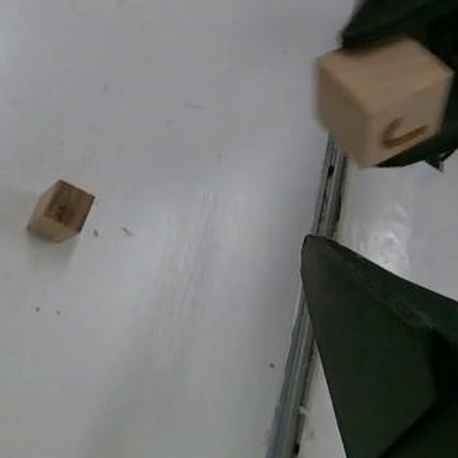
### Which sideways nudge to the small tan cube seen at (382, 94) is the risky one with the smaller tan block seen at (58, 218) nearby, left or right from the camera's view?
Left.

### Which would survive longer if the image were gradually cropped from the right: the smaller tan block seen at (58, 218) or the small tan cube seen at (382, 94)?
The smaller tan block.

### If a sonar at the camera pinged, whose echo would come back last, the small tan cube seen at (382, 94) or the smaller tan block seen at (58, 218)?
The smaller tan block.

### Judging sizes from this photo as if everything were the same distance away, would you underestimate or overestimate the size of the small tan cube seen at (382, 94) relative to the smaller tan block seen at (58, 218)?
Overestimate.

